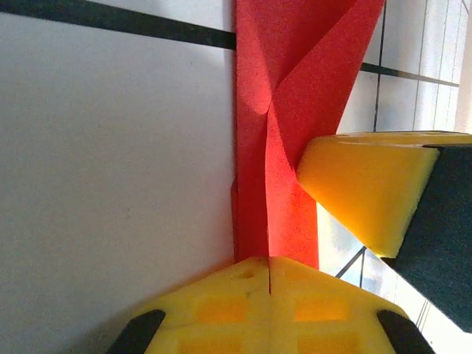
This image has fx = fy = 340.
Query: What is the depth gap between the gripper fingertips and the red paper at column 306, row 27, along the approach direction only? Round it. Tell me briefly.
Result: 4 cm from the fingertips.
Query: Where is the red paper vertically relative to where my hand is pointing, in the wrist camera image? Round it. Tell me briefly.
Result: 6 cm up.
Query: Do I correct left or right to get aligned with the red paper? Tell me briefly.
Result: Right, judging by the image.
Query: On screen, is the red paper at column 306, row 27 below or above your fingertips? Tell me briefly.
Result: The red paper at column 306, row 27 appears above the fingertips in the photo.
